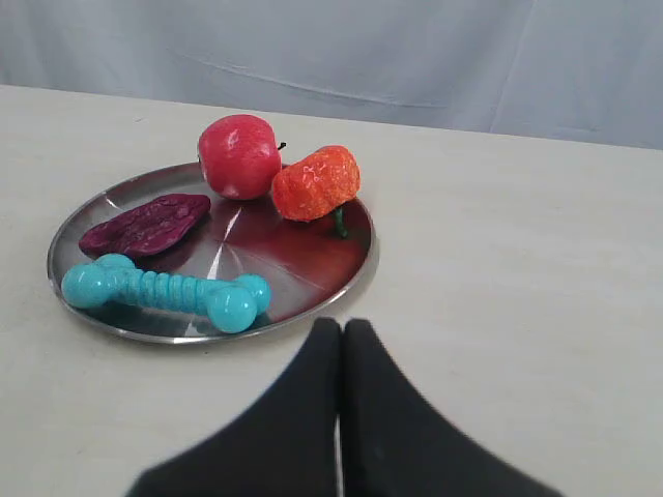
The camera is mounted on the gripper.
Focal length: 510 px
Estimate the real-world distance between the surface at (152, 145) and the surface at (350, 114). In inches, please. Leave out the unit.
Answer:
21.1
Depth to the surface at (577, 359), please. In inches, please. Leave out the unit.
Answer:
13.7
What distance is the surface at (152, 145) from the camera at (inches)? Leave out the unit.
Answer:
24.3
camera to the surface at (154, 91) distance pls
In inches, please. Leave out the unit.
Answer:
42.8
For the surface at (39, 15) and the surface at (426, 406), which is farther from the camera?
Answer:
surface at (39, 15)
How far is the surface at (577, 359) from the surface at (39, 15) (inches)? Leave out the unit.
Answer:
43.5
